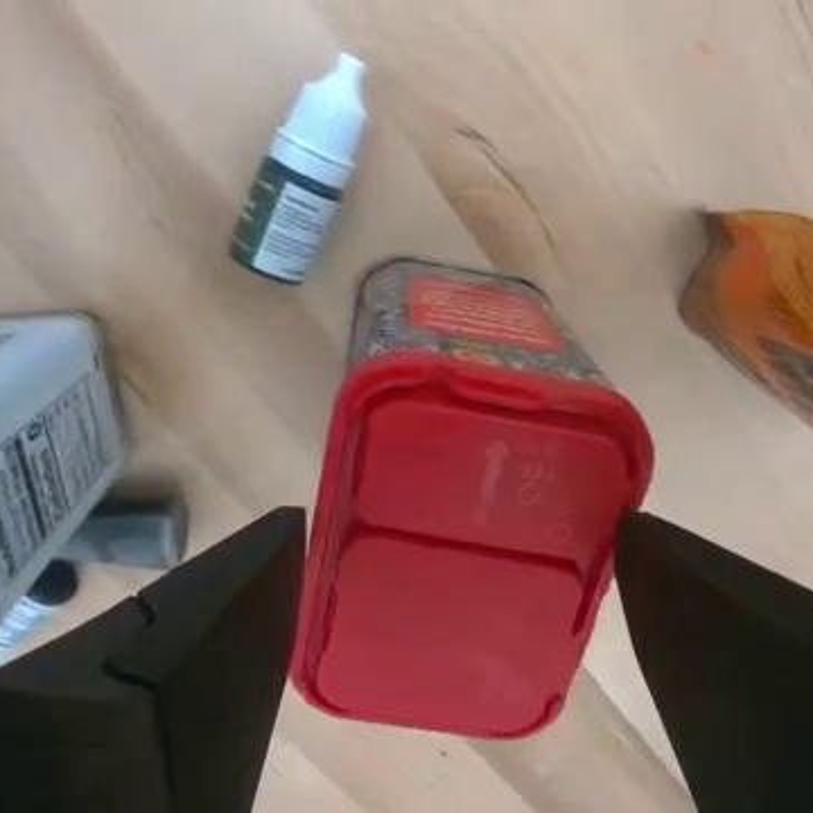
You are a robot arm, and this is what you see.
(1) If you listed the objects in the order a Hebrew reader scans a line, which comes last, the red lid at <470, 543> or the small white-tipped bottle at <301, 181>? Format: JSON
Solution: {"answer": "the small white-tipped bottle"}
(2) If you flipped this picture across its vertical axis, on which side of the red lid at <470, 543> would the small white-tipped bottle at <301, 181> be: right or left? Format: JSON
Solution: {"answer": "right"}
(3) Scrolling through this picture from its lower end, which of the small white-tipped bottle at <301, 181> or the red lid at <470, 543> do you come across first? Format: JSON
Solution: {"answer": "the red lid"}
